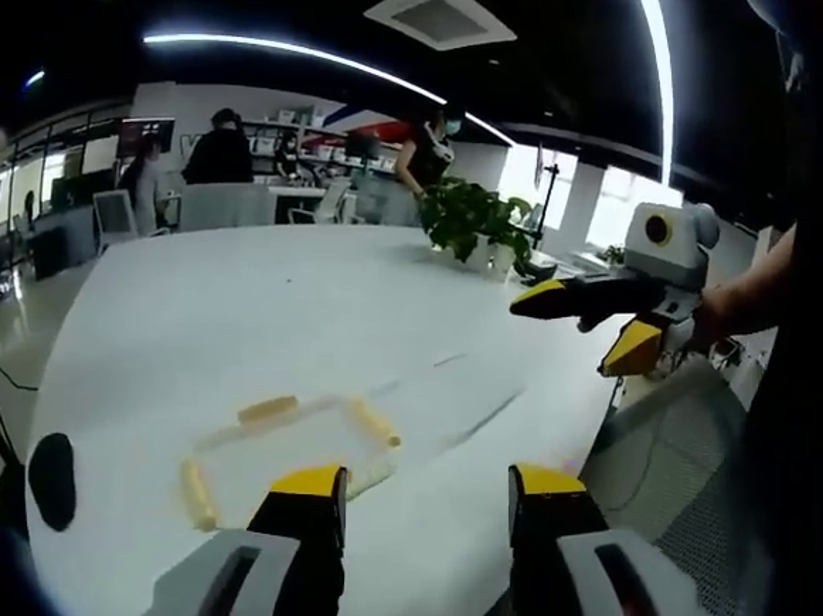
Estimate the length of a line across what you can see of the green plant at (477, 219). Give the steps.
True size: about 26.6 cm
Endpoints: (422, 219), (509, 219)
Size in the image = 509 - 422 = 87 px
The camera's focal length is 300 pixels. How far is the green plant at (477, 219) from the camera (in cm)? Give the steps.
Distance = focal length * true size / size in the image = 300 * 26.6 / 87 = 91.7 cm
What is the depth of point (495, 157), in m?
5.935
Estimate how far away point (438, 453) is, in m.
0.280
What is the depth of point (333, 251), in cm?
82.8
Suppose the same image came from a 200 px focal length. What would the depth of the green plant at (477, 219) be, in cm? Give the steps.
Distance = focal length * true size / size in the image = 200 * 26.6 / 87 = 61.1 cm
